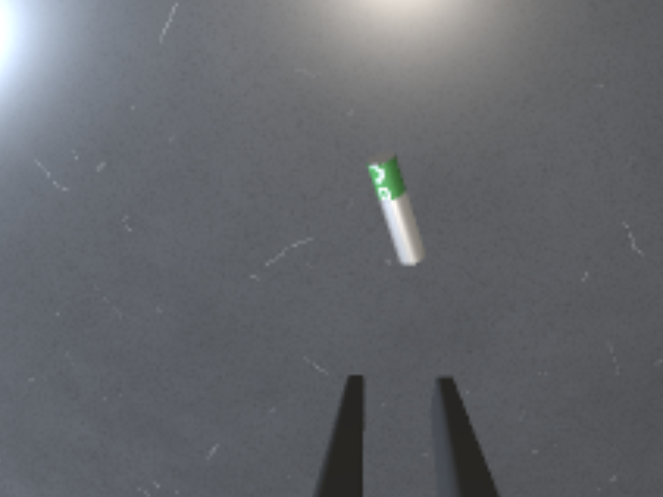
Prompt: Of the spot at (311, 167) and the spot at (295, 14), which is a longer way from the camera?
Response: spot at (311, 167)

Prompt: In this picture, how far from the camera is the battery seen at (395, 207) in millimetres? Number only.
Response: 204

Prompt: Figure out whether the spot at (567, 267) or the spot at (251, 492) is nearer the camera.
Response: spot at (567, 267)

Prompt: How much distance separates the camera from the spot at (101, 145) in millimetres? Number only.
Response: 214

